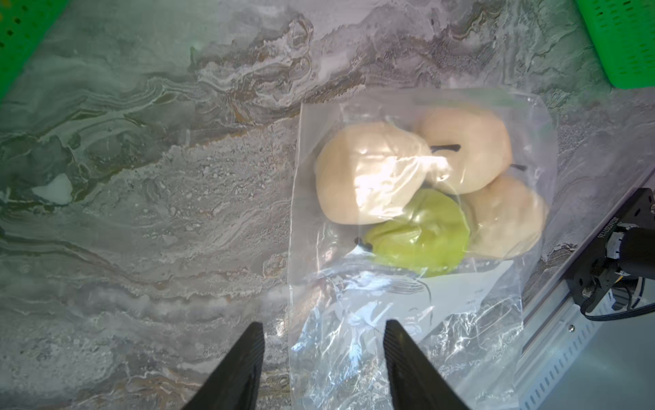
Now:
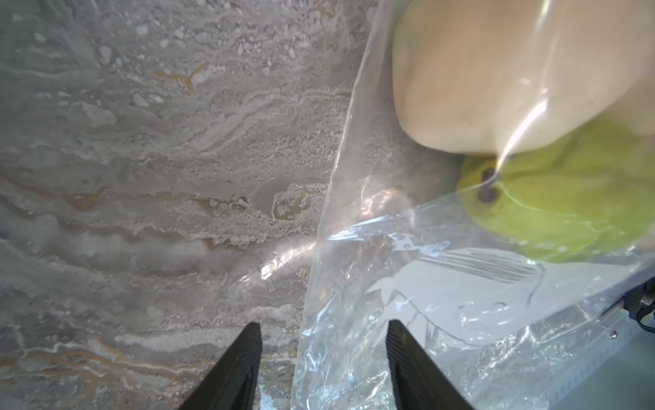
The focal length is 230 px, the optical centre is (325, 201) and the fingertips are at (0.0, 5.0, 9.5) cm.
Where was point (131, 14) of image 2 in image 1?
[184, 190]
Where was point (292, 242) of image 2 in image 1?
[278, 289]
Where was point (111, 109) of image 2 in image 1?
[175, 235]
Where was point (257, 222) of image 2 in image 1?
[254, 280]
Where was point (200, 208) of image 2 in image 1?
[221, 278]
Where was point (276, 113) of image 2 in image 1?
[259, 218]
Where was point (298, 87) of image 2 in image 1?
[269, 202]
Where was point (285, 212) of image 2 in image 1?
[271, 271]
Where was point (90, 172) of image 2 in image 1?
[165, 268]
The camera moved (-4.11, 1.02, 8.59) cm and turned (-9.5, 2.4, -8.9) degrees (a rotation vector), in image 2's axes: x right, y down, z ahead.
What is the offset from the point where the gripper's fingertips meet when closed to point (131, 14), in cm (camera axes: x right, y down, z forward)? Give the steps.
Same point in image 1: (184, 190)
Lens distortion: small
Corrected for the turn = (184, 190) rotated by (9.5, -2.4, 8.9) degrees = (172, 126)
Disparity in y = 126 - 14 = 112 px
Pixels from centre = 126 - 201 = -75 px
Depth = (focal length · move down - pixels from centre · move ahead) / disparity = (230 · 1.02 - (-75) · 8.59) / 112 = (234.6 - (-644.25)) / 112 = 878.85 / 112 = 7.8 cm
Right of the camera ≈ -6.6 cm
Down from the camera ≈ -6.0 cm
From the fingertips = (right, down, depth) - fingertips = (-6.6, -6.0, 7.8) - (0.0, 5.0, 9.5) = (-6.6, -11.0, -1.7) cm
Would the fingertips close on that exact spot? no
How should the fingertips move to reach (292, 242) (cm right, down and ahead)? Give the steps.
Same point in image 1: (278, 289)
Lens distortion: small
Corrected for the turn = (278, 289) rotated by (9.5, -2.4, 8.9) degrees = (260, 240)
Disparity in x = 260 - 292 = -32 px
Pixels from centre = 260 - 325 = -65 px
Depth = (focal length · move right - pixels from centre · move ahead) / disparity = (230 · (-4.11) - (-65) · 8.59) / (-32) = (-945.3 - (-558.35)) / (-32) = -386.95 / (-32) = 12.1 cm
Right of the camera ≈ -1.7 cm
Down from the camera ≈ 2.0 cm
From the fingertips = (right, down, depth) - fingertips = (-1.7, 2.0, 12.1) - (0.0, 5.0, 9.5) = (-1.7, -3.0, 2.6) cm
Would the fingertips close on that exact spot? no
